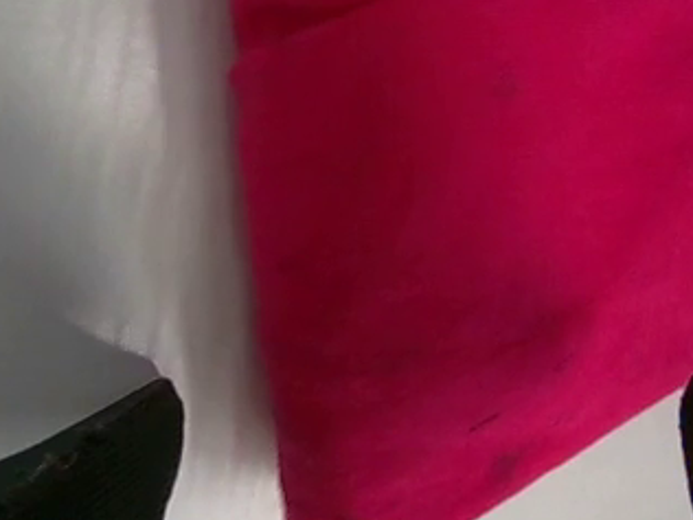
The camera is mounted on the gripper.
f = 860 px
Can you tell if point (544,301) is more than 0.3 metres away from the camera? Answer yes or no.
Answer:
No.
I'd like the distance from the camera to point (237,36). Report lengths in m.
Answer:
0.136 metres.
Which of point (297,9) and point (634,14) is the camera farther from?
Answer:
Point (634,14).
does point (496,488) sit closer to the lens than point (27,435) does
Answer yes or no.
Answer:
No.
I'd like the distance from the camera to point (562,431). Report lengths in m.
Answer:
0.171 metres.
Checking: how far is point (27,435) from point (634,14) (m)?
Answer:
0.131 metres.
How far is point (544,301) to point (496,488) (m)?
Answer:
0.039 metres.
